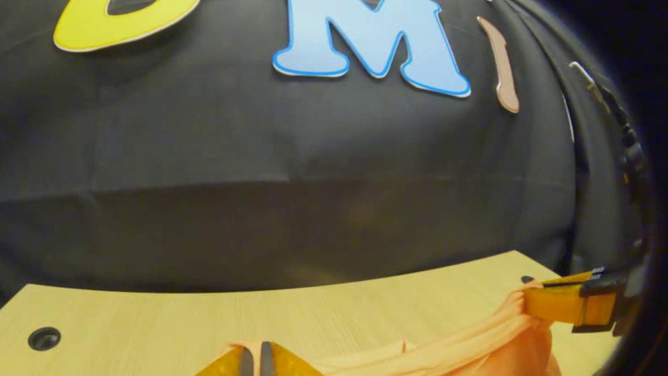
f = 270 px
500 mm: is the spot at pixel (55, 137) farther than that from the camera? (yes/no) no
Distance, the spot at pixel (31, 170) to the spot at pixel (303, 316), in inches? 20.6 in
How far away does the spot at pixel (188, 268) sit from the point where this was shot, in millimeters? 334 mm
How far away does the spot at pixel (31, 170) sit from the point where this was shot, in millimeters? 222 mm
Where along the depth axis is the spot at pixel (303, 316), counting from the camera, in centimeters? 30.5 cm
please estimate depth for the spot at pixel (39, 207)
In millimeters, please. 233 mm
